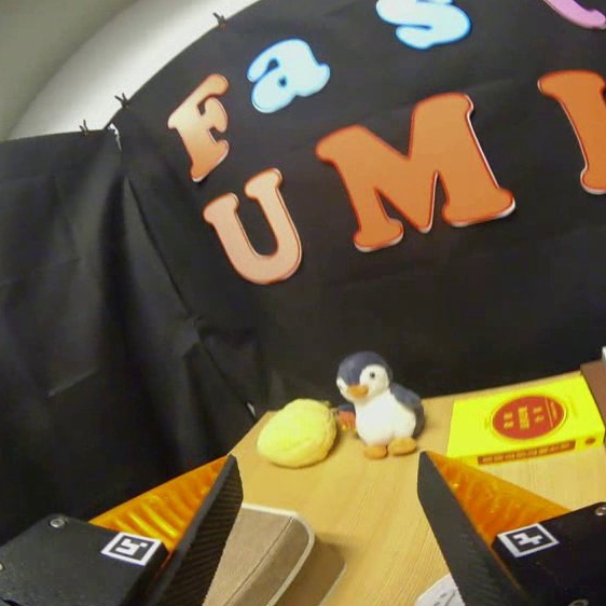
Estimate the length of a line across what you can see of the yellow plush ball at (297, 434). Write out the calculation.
True size ≈ 15.6 cm
Opposite edges: (259, 434), (339, 434)
Apparent size = 339 - 259 = 80 px
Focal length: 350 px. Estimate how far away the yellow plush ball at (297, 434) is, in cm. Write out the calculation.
Depth = focal length * true size / apparent size = 350 * 15.6 / 80 = 68.2 cm
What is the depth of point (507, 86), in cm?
47.7
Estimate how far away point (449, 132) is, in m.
0.58
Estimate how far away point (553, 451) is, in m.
0.42
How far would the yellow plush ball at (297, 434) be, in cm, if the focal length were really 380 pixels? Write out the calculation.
Depth = focal length * true size / apparent size = 380 * 15.6 / 80 = 74.1 cm
